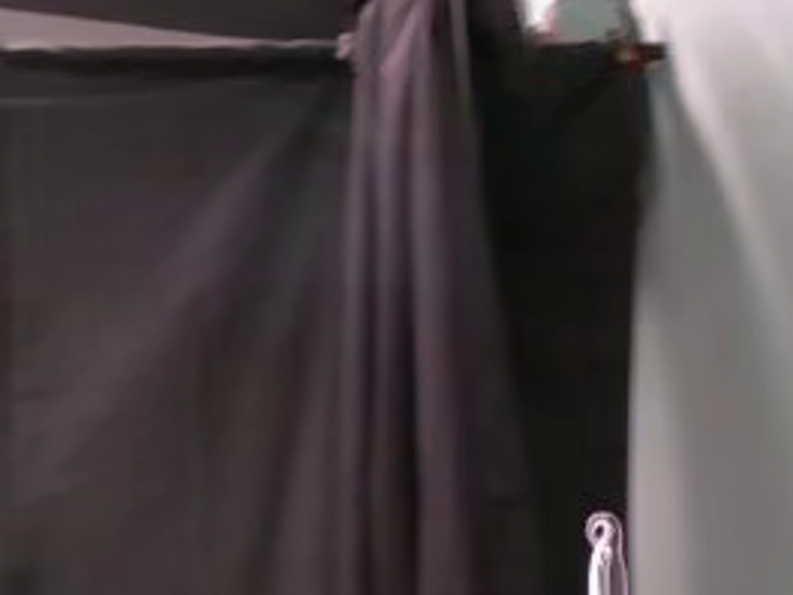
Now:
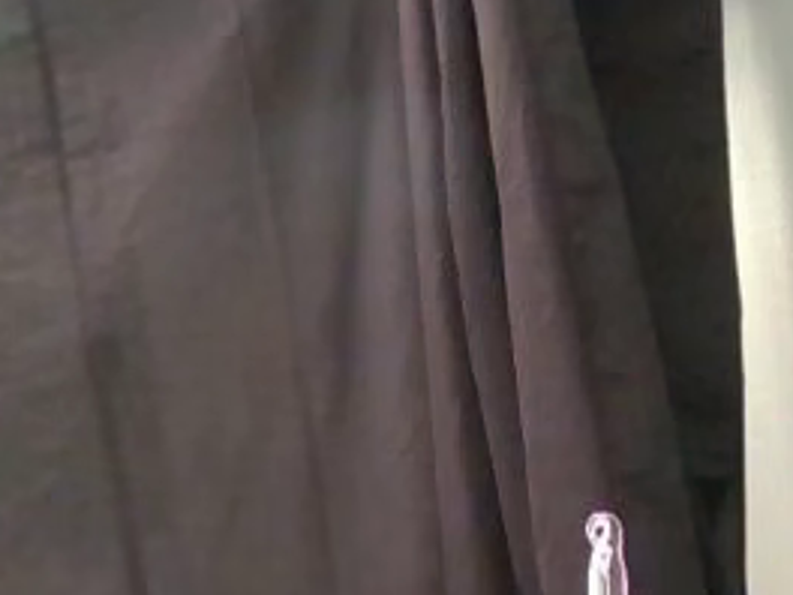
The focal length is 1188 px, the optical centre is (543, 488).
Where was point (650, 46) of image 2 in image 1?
[568, 354]
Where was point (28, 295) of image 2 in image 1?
out of view
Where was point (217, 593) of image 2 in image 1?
out of view
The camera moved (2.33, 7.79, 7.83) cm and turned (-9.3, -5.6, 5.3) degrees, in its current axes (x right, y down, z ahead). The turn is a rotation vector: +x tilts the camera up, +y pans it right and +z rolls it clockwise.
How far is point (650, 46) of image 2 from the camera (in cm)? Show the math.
In image 1: (568, 354)
Lens distortion: small
With the camera's turn undone = (568, 354) rotated by (9.3, 5.6, -5.3) degrees = (665, 145)
Disparity in y = 145 - 46 = 99 px
Pixels from centre = 145 - 488 = -343 px
Depth = (focal length * move down - pixels from centre * move ahead) / disparity = (1188 * 7.79 - (-343) * 7.83) / 99 = (9254.52 - (-2685.69)) / 99 = 11940.21 / 99 = 120.6 cm
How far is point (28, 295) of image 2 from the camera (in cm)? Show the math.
In image 1: out of view, so can't triangulate
Depth: about 114.2 cm
